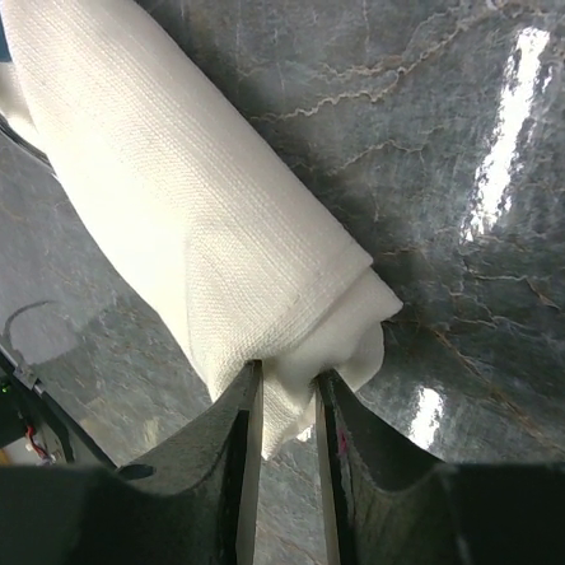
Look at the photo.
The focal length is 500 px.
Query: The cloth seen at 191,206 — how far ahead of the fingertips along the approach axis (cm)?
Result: 2.6 cm.
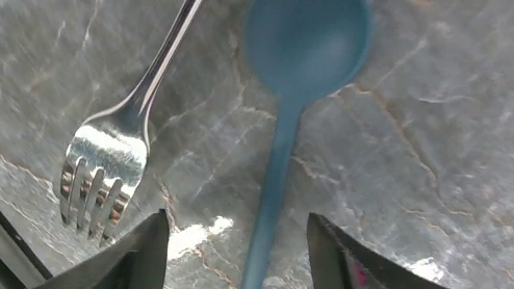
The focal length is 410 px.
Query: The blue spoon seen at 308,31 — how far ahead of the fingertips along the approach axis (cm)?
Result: 3.8 cm.
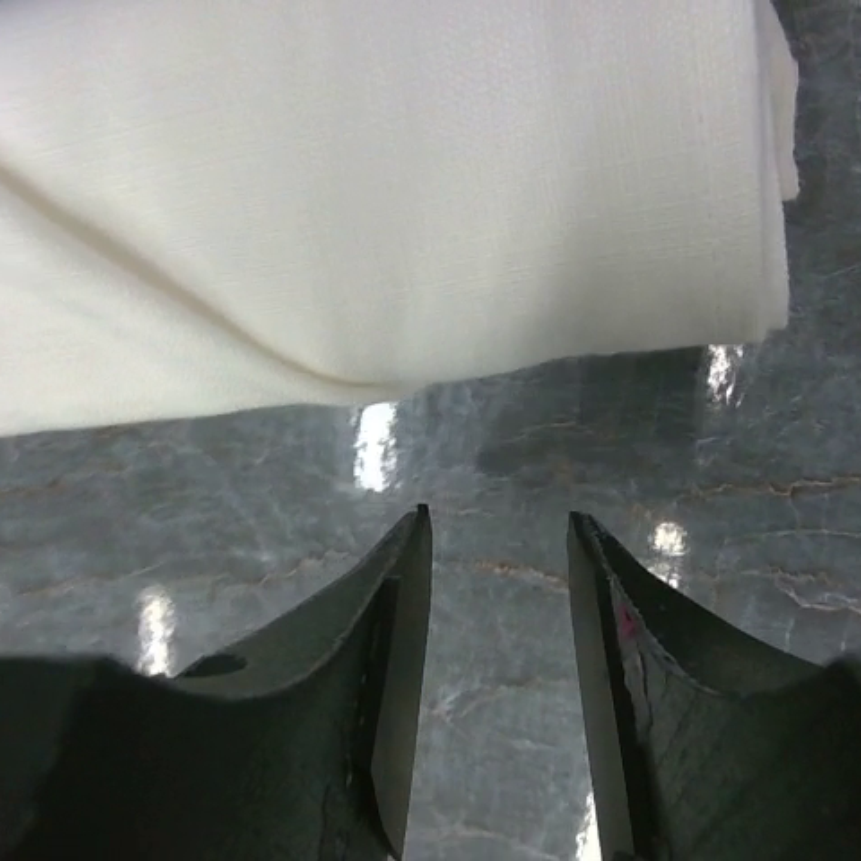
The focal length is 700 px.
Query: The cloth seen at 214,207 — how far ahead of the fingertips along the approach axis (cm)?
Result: 3.5 cm.
